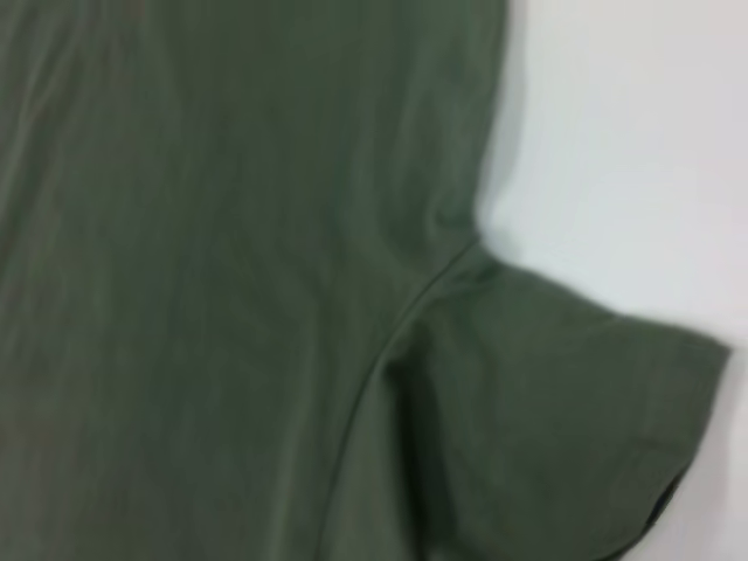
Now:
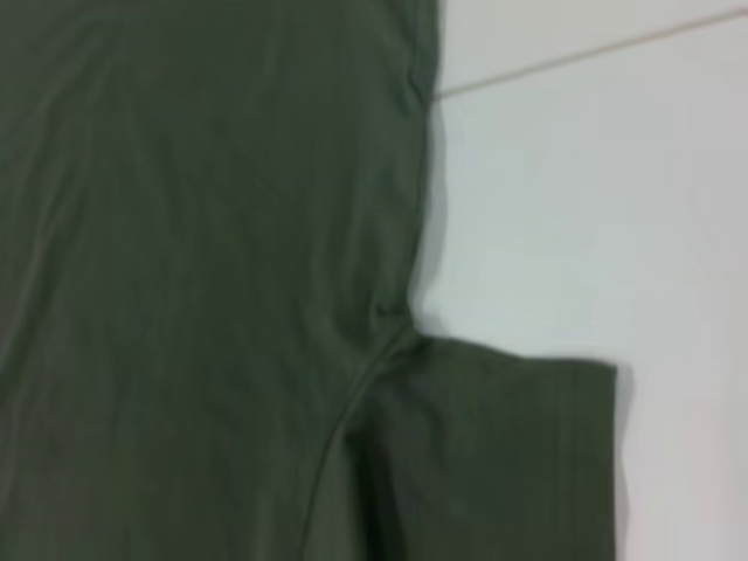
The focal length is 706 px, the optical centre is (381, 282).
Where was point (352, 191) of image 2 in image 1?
[407, 72]
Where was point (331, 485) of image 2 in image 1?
[369, 424]
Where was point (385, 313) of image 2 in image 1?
[446, 223]
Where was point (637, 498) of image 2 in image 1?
out of view
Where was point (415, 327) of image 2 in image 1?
[481, 244]
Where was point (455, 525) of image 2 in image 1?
[523, 484]
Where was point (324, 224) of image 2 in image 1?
[370, 112]
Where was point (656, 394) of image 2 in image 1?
out of view
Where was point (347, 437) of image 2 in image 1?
[392, 369]
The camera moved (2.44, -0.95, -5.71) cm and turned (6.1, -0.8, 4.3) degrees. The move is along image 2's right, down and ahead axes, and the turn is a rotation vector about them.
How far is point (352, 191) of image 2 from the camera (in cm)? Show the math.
Same point in image 1: (407, 72)
Lens distortion: small
Corrected for the turn = (407, 72) rotated by (-6.1, 0.8, -4.3) degrees = (403, 150)
Shift in x = 403 - 352 = 51 px
Pixels from centre = 403 - 381 = 22 px
Depth = (focal length * move right - pixels from centre * move ahead) / shift = (706 * 2.44 - 22 * (-5.71)) / 51 = (1722.64 - (-125.62)) / 51 = 1848.26 / 51 = 36.2 cm
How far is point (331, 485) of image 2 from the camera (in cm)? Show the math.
Same point in image 1: (369, 424)
Lens distortion: small
Corrected for the turn = (369, 424) rotated by (-6.1, 0.8, -4.3) degrees = (393, 504)
Shift in x = 393 - 331 = 62 px
Pixels from centre = 393 - 381 = 12 px
Depth = (focal length * move right - pixels from centre * move ahead) / shift = (706 * 2.44 - 12 * (-5.71)) / 62 = (1722.64 - (-68.52)) / 62 = 1791.16 / 62 = 28.9 cm
